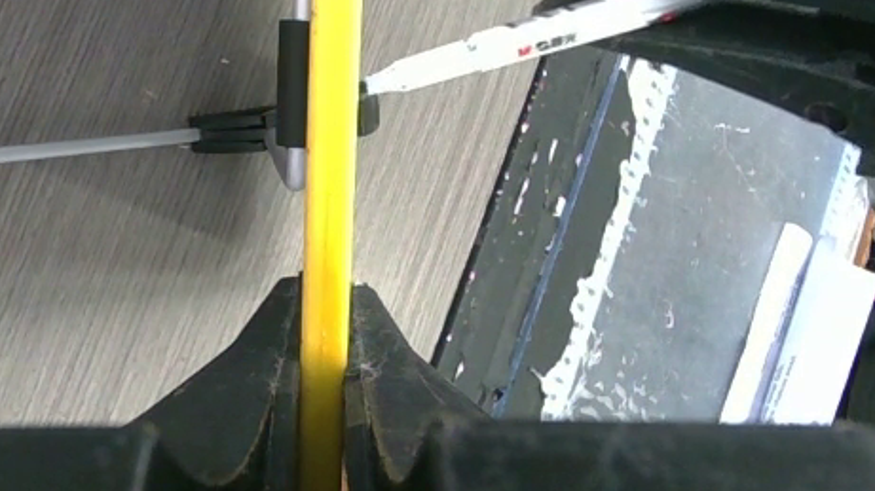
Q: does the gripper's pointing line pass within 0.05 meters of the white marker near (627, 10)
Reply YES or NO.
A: NO
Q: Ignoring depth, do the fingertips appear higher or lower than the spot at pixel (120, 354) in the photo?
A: higher
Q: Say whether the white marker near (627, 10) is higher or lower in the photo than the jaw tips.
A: higher
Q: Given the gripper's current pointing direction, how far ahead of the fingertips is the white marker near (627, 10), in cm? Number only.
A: 8.2
